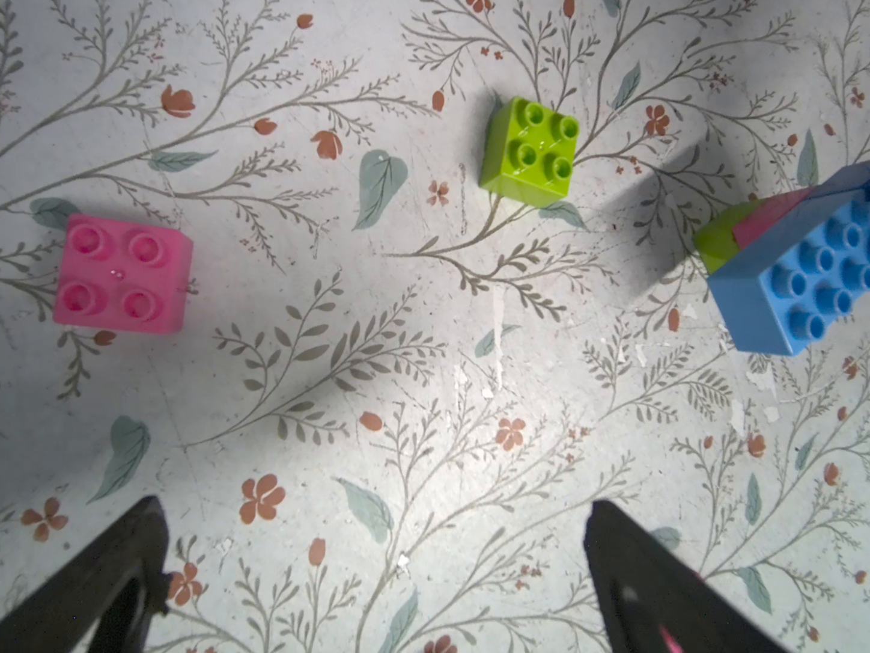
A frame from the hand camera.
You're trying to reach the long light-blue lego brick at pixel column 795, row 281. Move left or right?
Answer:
Right.
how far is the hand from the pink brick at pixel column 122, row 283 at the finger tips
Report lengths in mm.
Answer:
103 mm.
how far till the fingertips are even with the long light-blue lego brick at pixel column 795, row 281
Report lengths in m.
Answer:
0.067 m.
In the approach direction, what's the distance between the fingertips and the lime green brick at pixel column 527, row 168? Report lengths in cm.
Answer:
10.0 cm.
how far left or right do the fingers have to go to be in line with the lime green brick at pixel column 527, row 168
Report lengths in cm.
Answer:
Right 5.4 cm.
